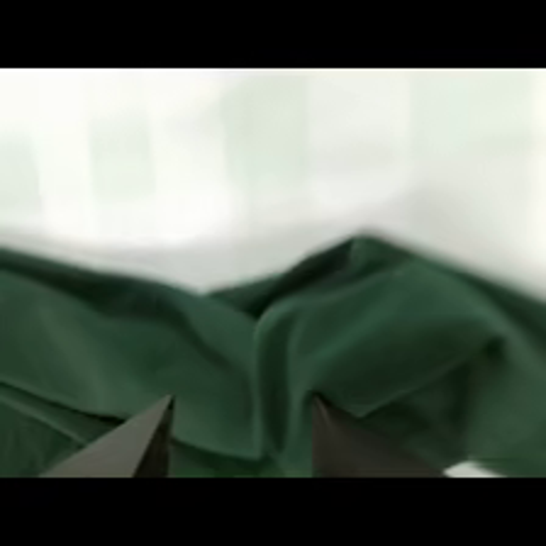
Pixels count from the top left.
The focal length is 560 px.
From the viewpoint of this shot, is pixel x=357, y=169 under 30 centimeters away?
Yes
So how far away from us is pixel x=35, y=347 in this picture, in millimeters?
314 millimeters
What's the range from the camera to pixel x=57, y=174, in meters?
0.303 meters
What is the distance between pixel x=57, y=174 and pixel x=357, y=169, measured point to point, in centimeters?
16.7 centimeters
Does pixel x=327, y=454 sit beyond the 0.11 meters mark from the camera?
Yes
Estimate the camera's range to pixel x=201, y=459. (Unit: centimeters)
28.5 centimeters
